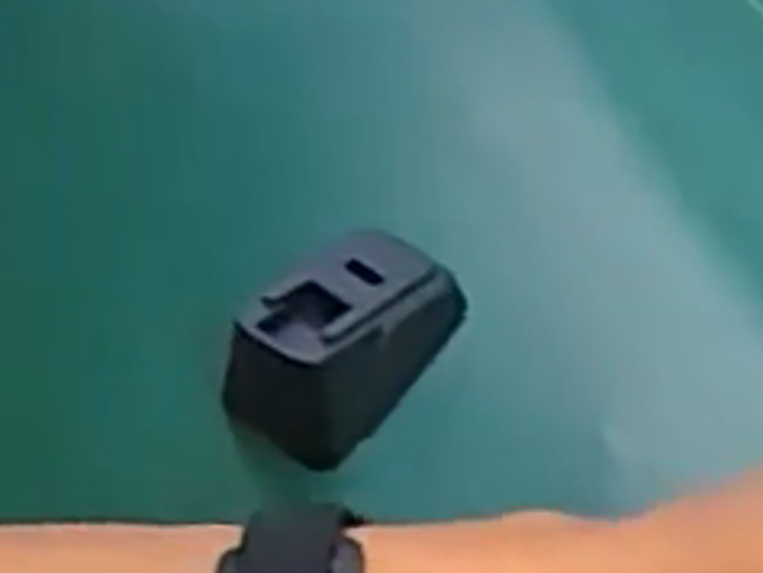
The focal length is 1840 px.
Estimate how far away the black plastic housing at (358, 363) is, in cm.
50.7
